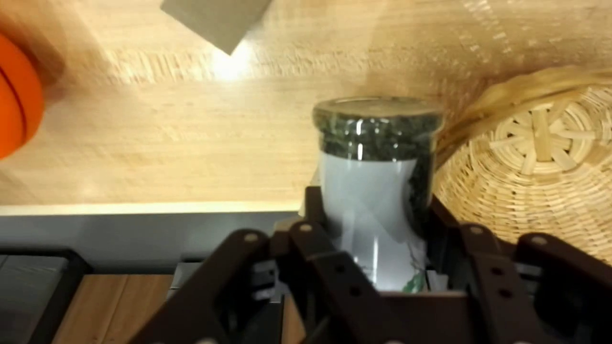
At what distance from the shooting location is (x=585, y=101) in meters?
0.23

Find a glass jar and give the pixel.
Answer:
(370, 139)

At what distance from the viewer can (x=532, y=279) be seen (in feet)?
0.37

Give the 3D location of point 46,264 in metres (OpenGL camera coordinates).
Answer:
(-1.628, -0.577, -2.194)

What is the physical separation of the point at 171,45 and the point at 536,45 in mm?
223

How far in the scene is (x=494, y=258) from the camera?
100mm

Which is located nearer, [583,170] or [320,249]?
[320,249]

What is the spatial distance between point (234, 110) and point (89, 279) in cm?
263.2

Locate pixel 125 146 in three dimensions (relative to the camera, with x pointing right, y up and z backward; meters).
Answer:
(-0.149, 0.021, -0.290)

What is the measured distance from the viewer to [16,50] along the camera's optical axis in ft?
0.69

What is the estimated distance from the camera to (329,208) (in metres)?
0.14

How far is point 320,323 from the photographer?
9.4 cm

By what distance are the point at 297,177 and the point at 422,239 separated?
0.18m

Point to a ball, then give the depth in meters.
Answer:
(16, 96), 0.199 meters

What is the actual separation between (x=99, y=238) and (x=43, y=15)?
2.42 metres

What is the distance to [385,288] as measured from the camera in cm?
13.7

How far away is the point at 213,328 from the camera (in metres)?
0.08

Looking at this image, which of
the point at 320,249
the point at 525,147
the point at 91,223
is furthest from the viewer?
the point at 91,223

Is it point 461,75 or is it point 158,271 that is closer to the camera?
point 461,75
